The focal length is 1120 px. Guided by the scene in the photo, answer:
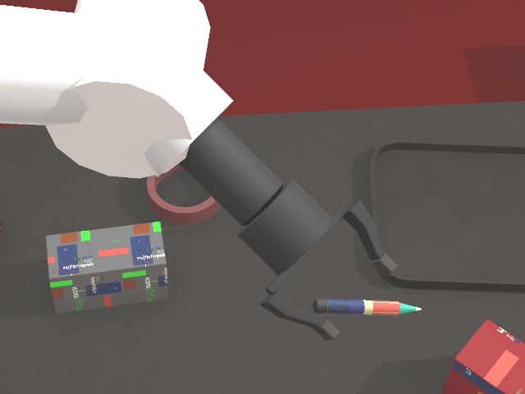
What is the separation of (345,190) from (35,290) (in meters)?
0.40

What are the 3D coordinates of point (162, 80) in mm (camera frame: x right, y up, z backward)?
(-72, 84, -802)

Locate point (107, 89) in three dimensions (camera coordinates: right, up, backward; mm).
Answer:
(-110, 76, -793)

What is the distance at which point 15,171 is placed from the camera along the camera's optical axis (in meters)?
1.40

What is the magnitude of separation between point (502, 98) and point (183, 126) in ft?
5.48

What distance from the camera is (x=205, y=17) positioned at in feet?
2.90

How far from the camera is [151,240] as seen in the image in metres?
1.25

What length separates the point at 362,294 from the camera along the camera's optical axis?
4.296 ft

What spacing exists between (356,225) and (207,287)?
44.5 centimetres

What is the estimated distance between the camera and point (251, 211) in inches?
33.60

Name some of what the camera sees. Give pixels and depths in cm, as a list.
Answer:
- marker (361,307): 87.7 cm

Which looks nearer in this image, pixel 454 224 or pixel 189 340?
pixel 189 340

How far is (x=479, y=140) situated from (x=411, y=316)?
292mm

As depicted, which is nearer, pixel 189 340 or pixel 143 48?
pixel 143 48

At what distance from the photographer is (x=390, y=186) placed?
1.41m

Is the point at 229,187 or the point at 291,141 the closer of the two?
the point at 229,187

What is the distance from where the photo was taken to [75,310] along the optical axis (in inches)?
50.41

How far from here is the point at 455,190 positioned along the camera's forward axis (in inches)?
55.32
